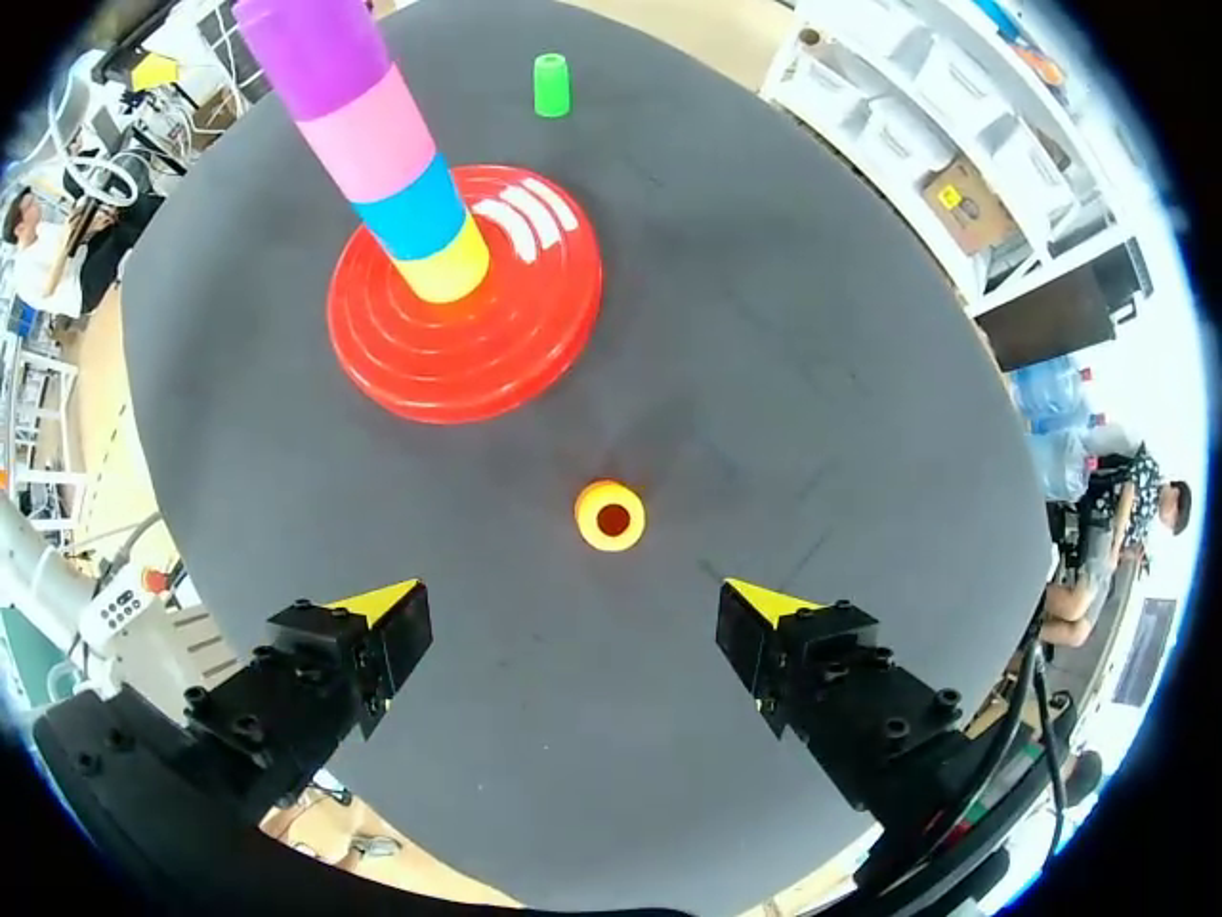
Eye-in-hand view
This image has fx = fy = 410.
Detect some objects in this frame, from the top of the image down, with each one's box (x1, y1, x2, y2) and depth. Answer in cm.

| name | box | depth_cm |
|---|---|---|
| red round plate | [328, 166, 601, 424] | 20.2 |
| yellow ring | [575, 480, 645, 552] | 16.6 |

